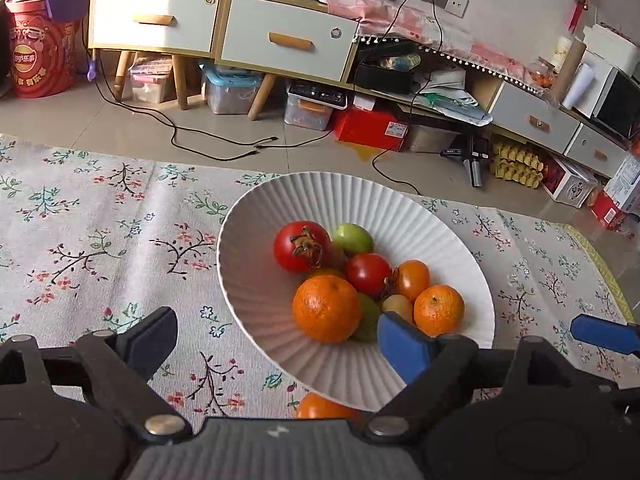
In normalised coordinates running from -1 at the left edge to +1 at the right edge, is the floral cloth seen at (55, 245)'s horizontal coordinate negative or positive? Negative.
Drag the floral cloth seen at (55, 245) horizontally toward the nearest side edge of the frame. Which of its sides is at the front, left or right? Left.
